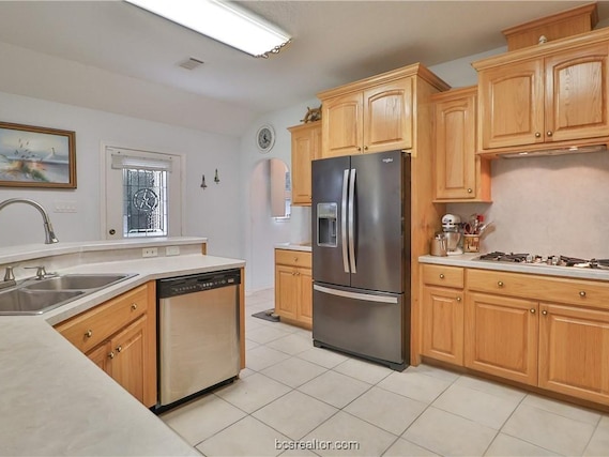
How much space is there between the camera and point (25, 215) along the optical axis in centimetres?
360

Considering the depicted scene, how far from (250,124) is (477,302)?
3.91 m

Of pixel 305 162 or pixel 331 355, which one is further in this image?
pixel 305 162

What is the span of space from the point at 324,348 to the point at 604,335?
6.69 feet

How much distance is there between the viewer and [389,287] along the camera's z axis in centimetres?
277

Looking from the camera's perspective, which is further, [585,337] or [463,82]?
[463,82]

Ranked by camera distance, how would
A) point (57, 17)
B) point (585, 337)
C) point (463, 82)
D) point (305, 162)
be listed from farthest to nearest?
1. point (305, 162)
2. point (463, 82)
3. point (57, 17)
4. point (585, 337)

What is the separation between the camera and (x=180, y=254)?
2875 mm

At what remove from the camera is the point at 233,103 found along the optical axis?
15.1 ft

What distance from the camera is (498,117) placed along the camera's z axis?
253 cm

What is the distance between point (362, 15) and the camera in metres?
2.48

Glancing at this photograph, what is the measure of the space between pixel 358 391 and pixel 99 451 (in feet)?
7.14

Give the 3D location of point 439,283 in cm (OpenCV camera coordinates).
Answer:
(105, 42, 272)

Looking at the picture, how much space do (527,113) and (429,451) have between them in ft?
7.30

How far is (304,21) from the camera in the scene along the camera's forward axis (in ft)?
8.39

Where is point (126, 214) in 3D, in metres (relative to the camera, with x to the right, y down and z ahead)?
(-2.12, -0.17, 4.32)

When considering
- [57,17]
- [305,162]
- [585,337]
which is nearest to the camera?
[585,337]

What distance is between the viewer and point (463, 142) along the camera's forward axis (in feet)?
9.17

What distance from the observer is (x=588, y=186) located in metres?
2.52

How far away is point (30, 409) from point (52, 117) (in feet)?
13.1

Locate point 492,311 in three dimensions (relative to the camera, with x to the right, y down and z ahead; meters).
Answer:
(1.33, 0.59, 2.46)

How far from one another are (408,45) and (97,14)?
2345 mm

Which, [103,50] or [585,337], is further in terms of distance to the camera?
[103,50]
